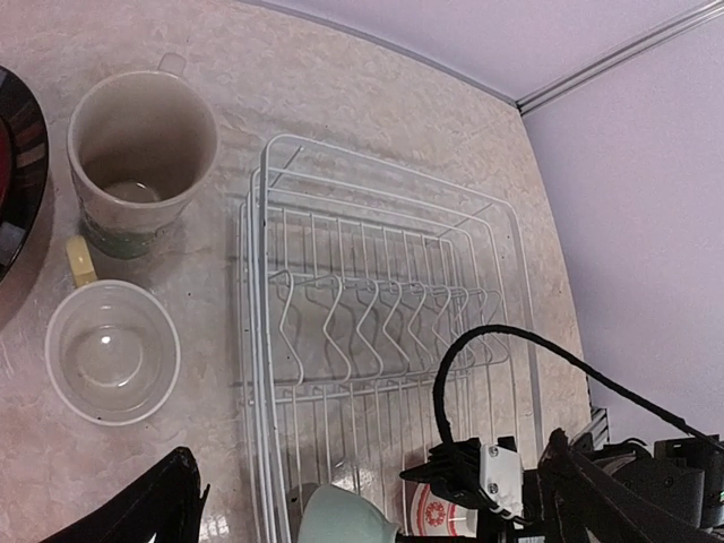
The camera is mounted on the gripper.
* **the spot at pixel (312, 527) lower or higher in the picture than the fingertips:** Lower.
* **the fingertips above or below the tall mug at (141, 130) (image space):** Below.
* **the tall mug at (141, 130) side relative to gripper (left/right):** Left.
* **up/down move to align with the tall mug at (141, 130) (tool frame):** Up: 7 centimeters.
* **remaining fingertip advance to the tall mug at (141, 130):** 19 centimeters.
